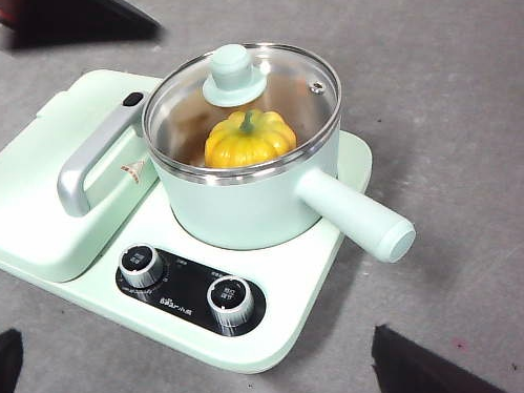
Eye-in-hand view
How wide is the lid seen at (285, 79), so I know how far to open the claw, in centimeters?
I'd say 10 cm.
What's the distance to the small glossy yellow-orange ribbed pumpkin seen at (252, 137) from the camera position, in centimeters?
It's 40 cm away.
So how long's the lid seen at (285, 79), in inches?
Probably 6 in.
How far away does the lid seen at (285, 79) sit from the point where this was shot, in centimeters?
The depth is 39 cm.
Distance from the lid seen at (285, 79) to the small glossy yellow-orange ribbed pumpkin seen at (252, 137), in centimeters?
Close to 5 cm.
